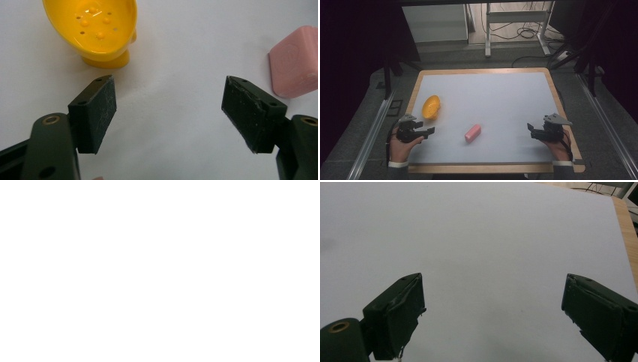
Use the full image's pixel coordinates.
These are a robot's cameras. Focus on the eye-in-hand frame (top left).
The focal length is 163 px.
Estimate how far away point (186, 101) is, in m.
0.172
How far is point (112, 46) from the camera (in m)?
0.154
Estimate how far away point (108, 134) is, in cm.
14.2
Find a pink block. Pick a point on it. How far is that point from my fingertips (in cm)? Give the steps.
Where the fingertips would meet: at (173, 92), depth ≈ 11.2 cm
Pink block: at (294, 62), depth ≈ 18.1 cm
Forward = object depth − fingertip depth = 18.1 − 11.2 = 6.9 cm
Right of the fingertips ≈ 14.2 cm
Down from the fingertips ≈ -3.3 cm
Distance = √(forward² + right² + down²) = √(6.9² + 14.2² + (-3.3)²) = 16.1 cm
